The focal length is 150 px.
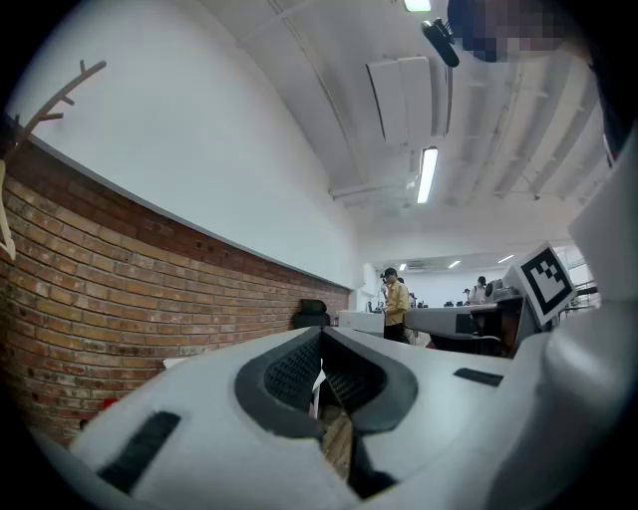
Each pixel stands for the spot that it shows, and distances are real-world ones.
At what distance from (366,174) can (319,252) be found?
167.7cm

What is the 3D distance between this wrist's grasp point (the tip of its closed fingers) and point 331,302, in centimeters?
247.0

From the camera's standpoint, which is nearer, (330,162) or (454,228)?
(330,162)

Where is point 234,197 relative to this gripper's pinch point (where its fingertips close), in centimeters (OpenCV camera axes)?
(-49.3, -39.2, 68.6)

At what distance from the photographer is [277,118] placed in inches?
45.31

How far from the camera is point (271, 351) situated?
72mm

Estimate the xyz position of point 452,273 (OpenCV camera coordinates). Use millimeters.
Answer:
(4338, 593, 3891)

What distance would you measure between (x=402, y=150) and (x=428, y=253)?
234.5 centimetres

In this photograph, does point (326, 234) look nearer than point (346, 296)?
Yes

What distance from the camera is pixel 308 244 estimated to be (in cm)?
158.4

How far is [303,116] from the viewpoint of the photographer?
141.7 centimetres

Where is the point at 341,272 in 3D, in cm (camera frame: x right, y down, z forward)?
(41.6, 30.0, 255.8)

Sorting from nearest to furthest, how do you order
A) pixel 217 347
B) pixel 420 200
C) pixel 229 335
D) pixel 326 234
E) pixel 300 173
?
pixel 217 347, pixel 229 335, pixel 300 173, pixel 326 234, pixel 420 200

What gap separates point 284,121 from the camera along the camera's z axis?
1.254 metres

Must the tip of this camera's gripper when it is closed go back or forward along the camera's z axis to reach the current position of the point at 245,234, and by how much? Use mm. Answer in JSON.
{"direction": "forward", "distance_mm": 757}

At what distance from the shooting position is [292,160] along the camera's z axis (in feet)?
4.523

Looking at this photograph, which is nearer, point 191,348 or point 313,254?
point 191,348

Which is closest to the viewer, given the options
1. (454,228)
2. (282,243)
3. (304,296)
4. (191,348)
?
(191,348)

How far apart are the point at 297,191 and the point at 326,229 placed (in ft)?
2.492

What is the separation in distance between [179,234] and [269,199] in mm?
653

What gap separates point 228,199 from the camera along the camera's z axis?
758 millimetres

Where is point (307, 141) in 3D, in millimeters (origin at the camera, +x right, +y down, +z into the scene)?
(-126, -1486, 1705)

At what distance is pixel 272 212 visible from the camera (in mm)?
1099

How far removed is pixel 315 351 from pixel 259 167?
1202mm

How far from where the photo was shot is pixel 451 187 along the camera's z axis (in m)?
2.282

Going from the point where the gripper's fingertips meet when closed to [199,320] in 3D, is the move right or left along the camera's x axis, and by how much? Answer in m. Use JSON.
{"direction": "left", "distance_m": 0.657}

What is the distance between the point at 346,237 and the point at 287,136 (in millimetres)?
2108
